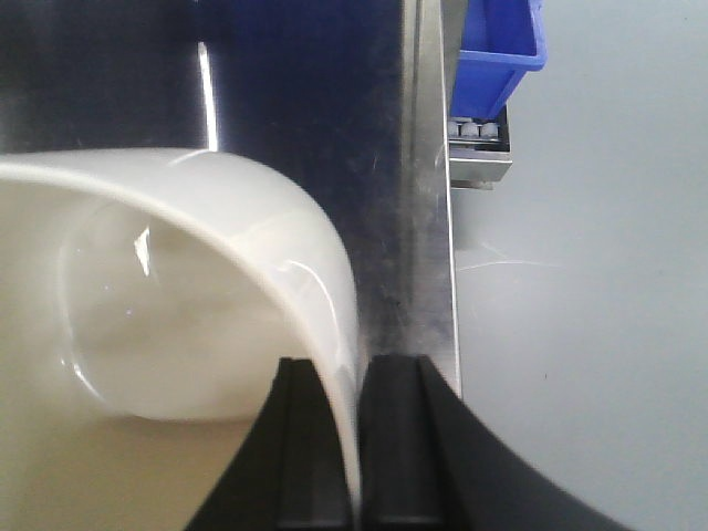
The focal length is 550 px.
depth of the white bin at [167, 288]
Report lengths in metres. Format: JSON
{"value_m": 0.178}
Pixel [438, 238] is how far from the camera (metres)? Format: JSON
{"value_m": 0.321}
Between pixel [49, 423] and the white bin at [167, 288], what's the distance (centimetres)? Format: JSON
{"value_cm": 5.0}
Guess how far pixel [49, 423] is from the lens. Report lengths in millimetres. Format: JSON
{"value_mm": 160}
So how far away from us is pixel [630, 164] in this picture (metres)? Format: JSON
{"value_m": 1.193}
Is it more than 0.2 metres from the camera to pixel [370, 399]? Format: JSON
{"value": false}
